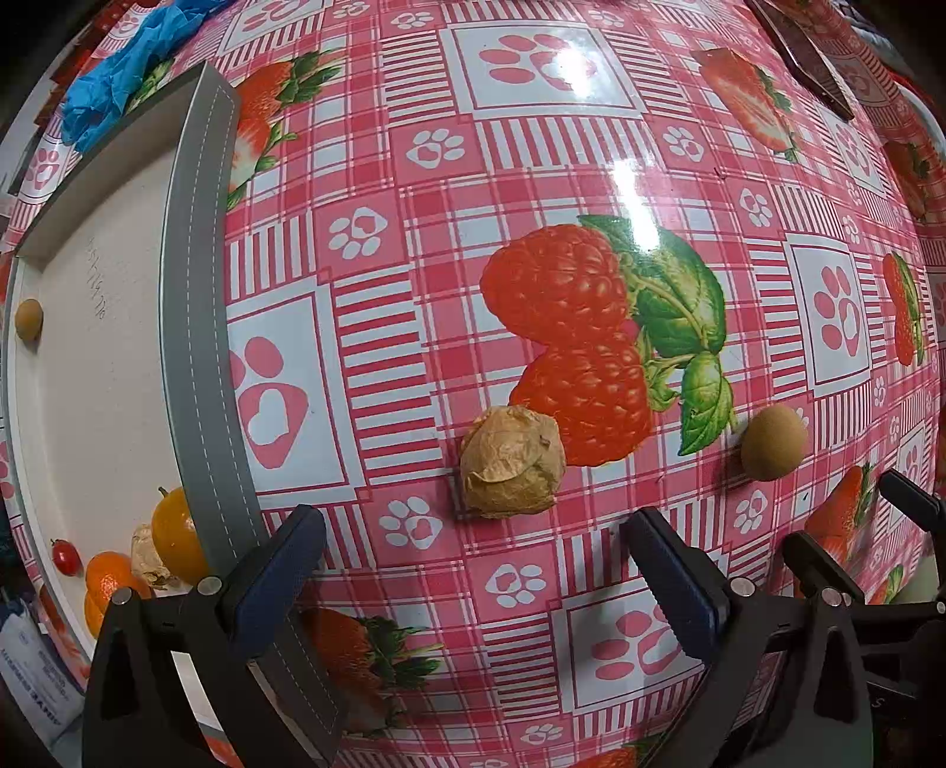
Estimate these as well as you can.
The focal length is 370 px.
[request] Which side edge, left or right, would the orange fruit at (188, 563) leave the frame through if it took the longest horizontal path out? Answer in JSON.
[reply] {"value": "right"}
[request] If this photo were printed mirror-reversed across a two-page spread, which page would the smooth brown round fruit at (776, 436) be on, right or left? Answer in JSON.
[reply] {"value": "left"}
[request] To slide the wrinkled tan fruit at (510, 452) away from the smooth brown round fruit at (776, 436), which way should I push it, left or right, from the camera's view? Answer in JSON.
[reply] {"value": "left"}
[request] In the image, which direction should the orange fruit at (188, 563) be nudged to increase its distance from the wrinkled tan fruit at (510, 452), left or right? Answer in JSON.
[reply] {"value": "left"}
